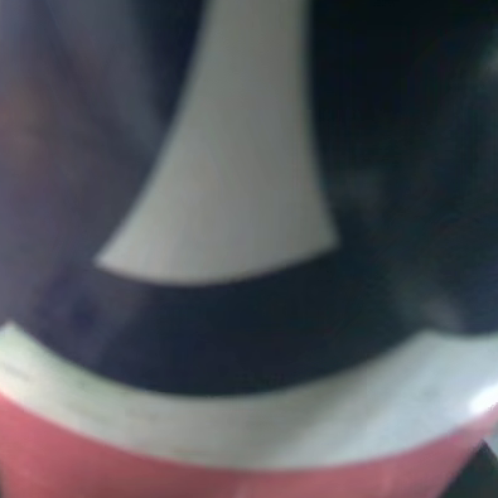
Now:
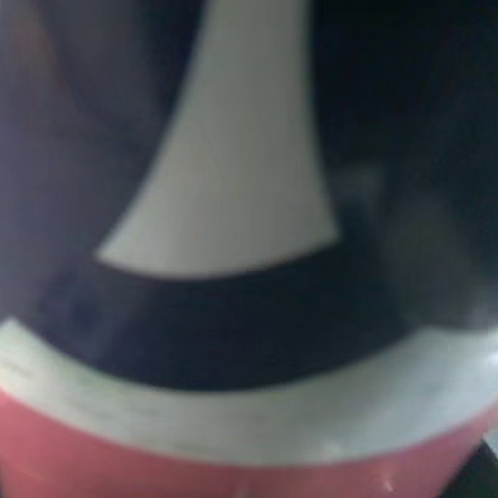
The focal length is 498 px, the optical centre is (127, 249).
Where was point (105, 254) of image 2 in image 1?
moved
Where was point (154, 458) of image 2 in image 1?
moved
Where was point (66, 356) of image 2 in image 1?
moved
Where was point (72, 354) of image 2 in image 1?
moved
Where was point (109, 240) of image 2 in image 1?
moved
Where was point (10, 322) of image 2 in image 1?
moved
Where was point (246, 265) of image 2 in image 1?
moved
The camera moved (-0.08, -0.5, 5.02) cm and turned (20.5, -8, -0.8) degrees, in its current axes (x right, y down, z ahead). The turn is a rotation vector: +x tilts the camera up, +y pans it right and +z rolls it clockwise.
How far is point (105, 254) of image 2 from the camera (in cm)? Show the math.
Match in image 1: it moved, so can't triangulate
Depth by eye ≈ 6.2 cm
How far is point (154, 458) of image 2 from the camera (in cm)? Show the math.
Match in image 1: it moved, so can't triangulate
Depth by eye ≈ 6.8 cm
